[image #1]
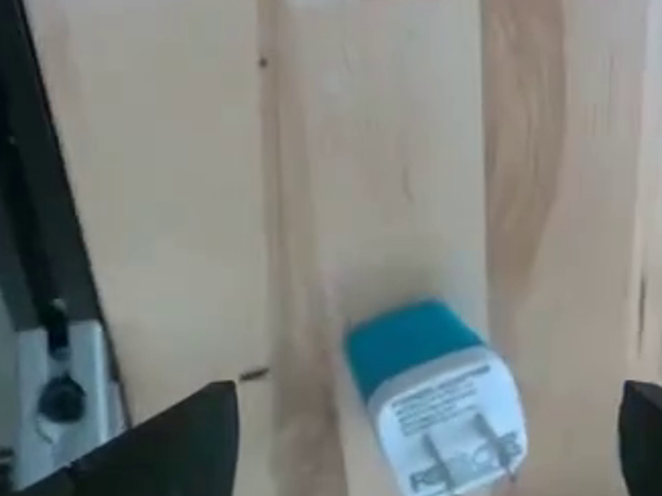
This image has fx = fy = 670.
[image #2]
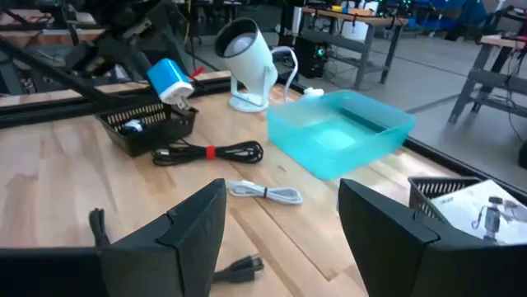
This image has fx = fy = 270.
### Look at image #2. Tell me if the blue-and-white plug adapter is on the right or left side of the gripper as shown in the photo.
left

